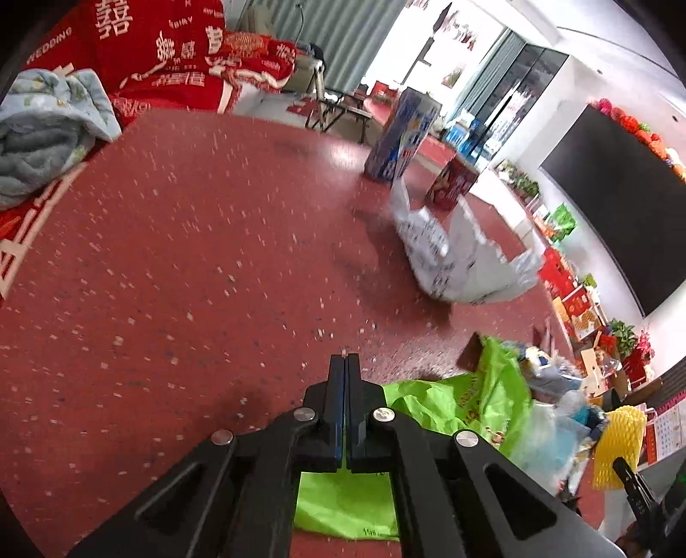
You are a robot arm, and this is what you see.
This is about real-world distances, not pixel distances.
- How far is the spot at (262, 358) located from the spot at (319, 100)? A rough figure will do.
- That's roughly 128 centimeters.
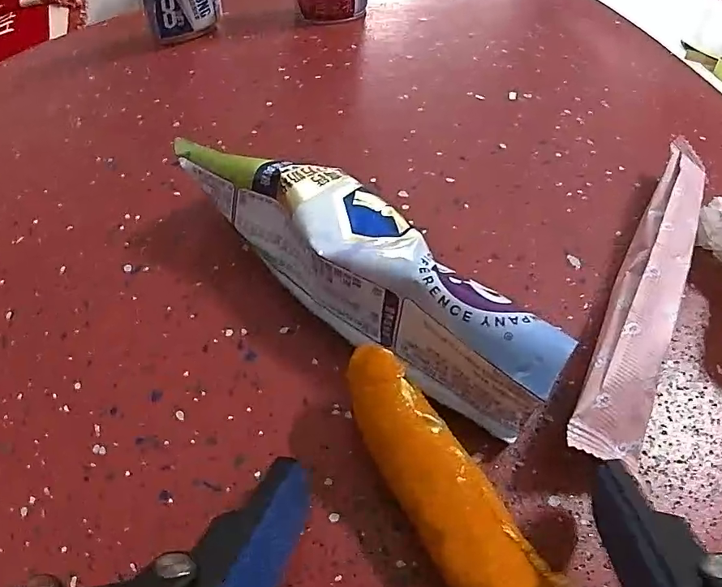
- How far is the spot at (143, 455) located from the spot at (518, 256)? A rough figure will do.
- That's roughly 14 centimeters.
